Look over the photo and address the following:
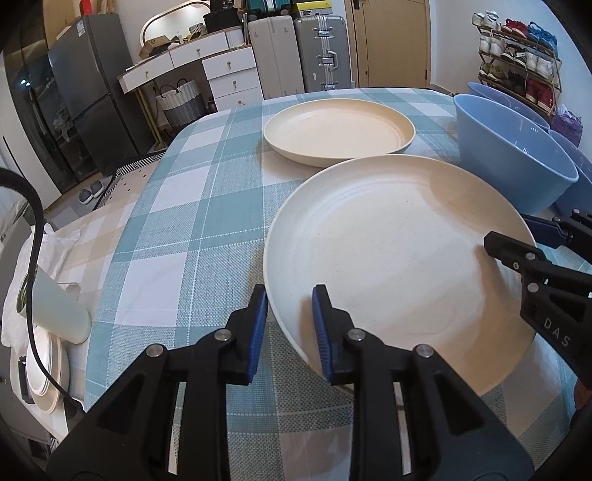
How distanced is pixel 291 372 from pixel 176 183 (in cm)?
31.7

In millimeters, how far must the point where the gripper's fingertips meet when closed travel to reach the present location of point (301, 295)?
16

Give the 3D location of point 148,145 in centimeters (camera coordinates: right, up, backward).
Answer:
(-145.9, 89.8, -188.3)

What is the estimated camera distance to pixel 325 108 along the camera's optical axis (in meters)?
0.392

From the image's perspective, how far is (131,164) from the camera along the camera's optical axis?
5.878ft

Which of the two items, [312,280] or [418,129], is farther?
[418,129]

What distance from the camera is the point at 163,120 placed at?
77.87 inches

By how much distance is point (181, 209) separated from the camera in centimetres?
27.9

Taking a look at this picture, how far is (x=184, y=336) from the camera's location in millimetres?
166

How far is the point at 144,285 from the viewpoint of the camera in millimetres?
206

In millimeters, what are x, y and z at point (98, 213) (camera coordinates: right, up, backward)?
(-604, 61, -528)

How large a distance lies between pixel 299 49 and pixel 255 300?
197.2cm

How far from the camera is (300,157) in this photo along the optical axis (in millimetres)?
271

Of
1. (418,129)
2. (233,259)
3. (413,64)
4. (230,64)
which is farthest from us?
(413,64)

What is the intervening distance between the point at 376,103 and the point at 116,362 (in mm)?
541

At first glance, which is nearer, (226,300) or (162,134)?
(226,300)

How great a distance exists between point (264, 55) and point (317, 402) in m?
1.980

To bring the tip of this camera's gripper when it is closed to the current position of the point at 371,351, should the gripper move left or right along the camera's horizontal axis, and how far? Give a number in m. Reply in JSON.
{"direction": "right", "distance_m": 0.028}

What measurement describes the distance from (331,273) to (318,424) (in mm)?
112

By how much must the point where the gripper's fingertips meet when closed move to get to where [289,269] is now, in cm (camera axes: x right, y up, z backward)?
(0.0, 0.9, -2.4)

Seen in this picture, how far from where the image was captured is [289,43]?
4.328ft

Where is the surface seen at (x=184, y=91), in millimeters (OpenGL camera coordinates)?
(-905, 1208, -1521)

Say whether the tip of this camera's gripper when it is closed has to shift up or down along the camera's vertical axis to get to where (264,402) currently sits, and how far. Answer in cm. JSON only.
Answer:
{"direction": "down", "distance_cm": 8.4}

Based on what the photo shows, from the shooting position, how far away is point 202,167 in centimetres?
34.6

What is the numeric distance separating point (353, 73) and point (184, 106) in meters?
1.866

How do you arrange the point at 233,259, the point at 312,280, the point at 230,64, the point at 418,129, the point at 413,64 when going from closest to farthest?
the point at 312,280
the point at 233,259
the point at 418,129
the point at 230,64
the point at 413,64
